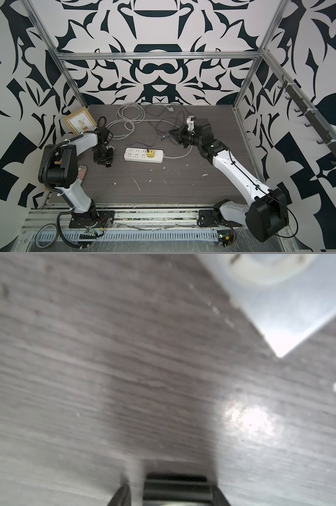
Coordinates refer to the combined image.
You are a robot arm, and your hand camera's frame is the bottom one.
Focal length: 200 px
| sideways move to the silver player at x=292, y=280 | 1 inch right |
